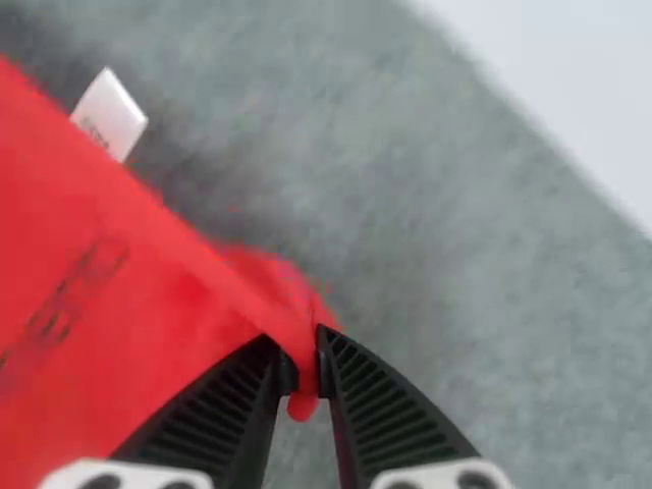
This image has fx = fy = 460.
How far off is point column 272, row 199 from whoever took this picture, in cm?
20.2
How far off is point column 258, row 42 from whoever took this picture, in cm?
20.5
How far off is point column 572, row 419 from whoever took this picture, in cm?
28.9
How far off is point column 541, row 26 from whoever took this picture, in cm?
25.1
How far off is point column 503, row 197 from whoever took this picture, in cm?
27.3
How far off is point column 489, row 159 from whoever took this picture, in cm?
27.0
